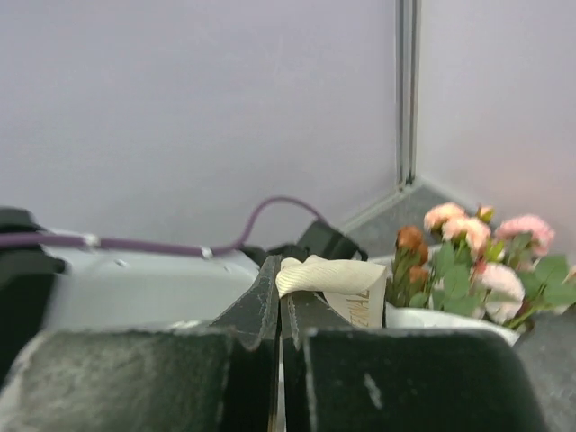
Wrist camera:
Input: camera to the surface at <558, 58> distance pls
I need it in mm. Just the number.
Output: 448
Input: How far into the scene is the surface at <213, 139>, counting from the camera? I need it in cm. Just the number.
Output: 54
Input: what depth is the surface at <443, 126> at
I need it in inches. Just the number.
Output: 26
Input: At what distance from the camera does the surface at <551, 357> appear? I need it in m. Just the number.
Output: 0.46
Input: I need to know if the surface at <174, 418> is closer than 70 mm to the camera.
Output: Yes
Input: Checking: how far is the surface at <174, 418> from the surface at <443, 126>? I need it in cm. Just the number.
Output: 73
